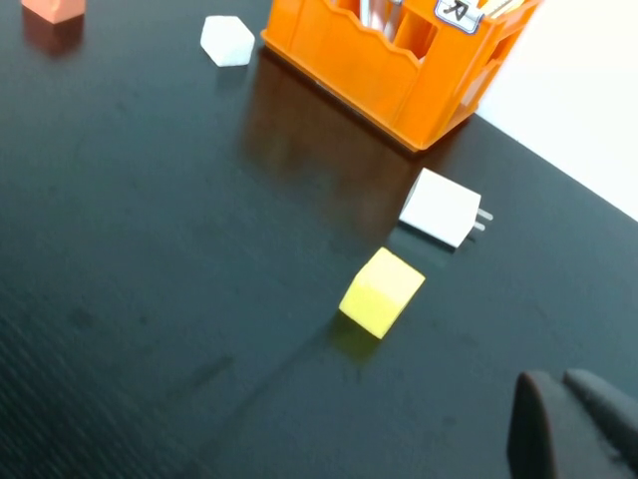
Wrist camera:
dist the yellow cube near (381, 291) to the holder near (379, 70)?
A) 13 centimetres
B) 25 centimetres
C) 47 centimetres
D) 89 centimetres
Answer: B)
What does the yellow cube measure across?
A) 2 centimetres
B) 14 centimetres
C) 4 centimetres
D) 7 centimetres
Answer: C)
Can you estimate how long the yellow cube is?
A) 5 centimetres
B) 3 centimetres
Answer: A)
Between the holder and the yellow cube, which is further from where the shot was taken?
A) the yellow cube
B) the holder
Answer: B)
